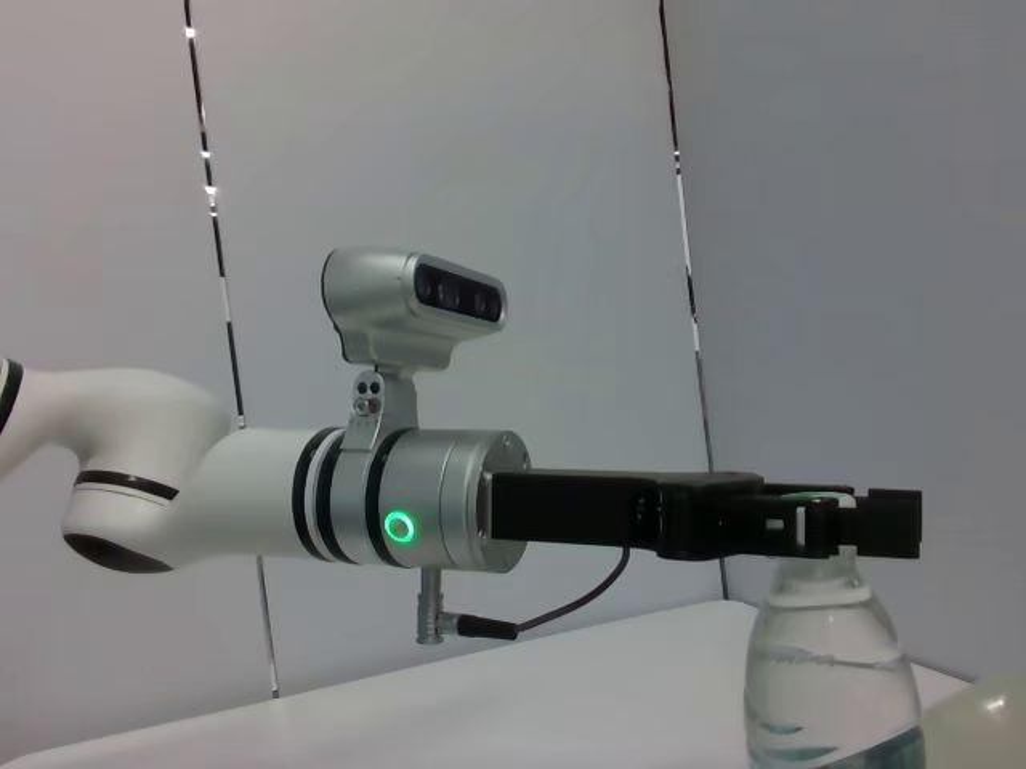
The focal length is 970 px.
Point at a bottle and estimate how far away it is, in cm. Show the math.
Position in the image: (831, 696)
Edges: (749, 658), (904, 658)
Size in pixels = 904 - 749 = 155 px
Physical size ~ 5.1 cm
Depth = focal length * physical size / size in pixels = 970 * 5.1 / 155 = 31.9 cm
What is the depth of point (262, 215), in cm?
76.2
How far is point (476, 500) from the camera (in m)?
0.359
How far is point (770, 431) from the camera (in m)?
0.787
